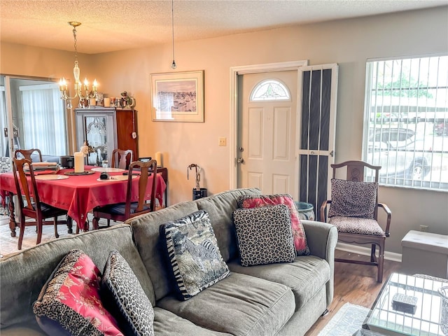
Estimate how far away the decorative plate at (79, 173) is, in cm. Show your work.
Edges: (64, 173), (95, 172)
Physical span: about 34.5 cm
Span in the image = sqrt((95 - 64)^2 + (173 - 172)^2) = 31 px
Focal length: about 360 px
Distance = focal length * physical span / span in the image = 360 * 34.5 / 31 = 400.6 cm
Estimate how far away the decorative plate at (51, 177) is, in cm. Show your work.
Edges: (34, 177), (68, 177)
Physical span: about 34.5 cm
Span in the image = 68 - 34 = 34 px
Distance = focal length * physical span / span in the image = 360 * 34.5 / 34 = 365.3 cm
